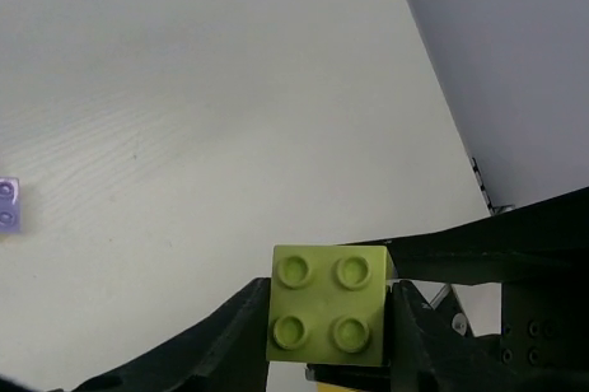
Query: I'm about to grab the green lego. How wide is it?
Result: ~3.0 cm
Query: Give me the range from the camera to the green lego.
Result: ~13.3 cm
